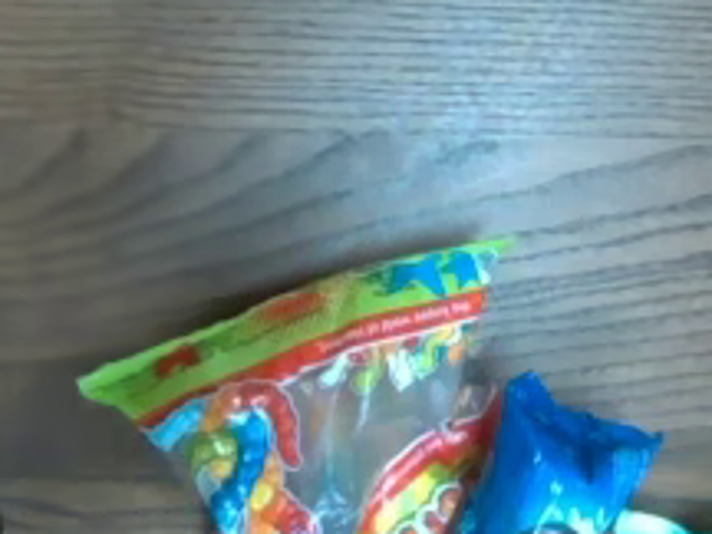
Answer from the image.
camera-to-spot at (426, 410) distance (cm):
34.9
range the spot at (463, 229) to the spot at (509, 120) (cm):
4.4
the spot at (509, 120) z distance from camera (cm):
39.0
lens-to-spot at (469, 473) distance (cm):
36.3
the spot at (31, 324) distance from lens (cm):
38.4
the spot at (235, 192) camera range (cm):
38.5
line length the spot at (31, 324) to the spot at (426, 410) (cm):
14.3
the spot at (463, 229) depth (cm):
39.2
